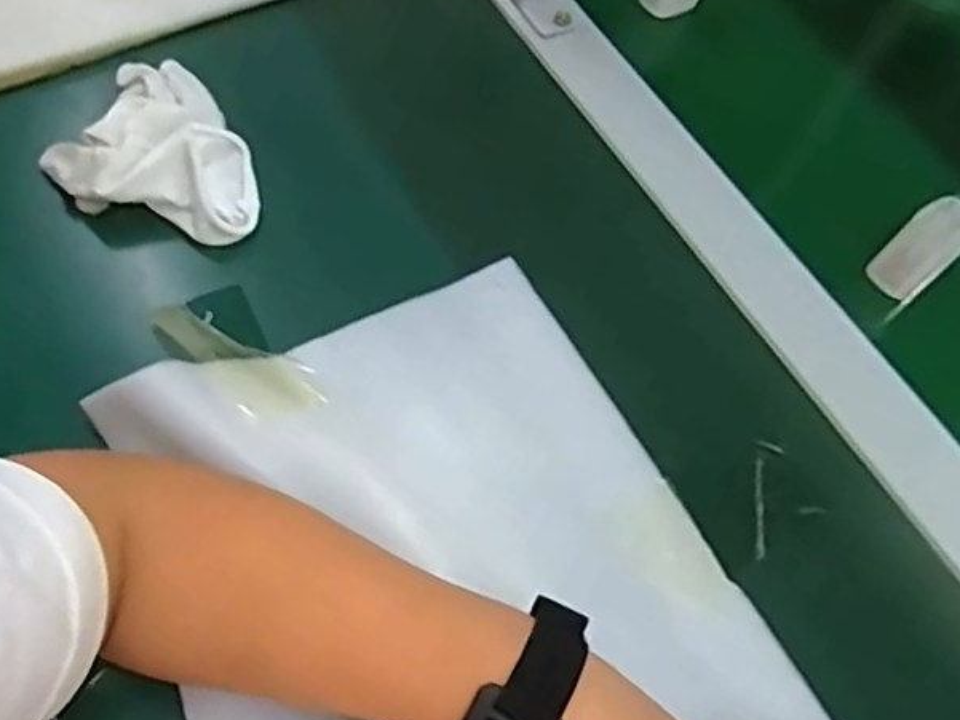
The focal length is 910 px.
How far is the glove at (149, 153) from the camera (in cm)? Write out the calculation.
Opposite edges: (110, 106), (252, 234)
Physical span ≈ 10.9 cm
Span in pixels = √((252 − 110)² + (234 − 106)²) = 191 px
Depth = focal length × physical span / span in pixels = 910 × 10.9 / 191 = 51.9 cm
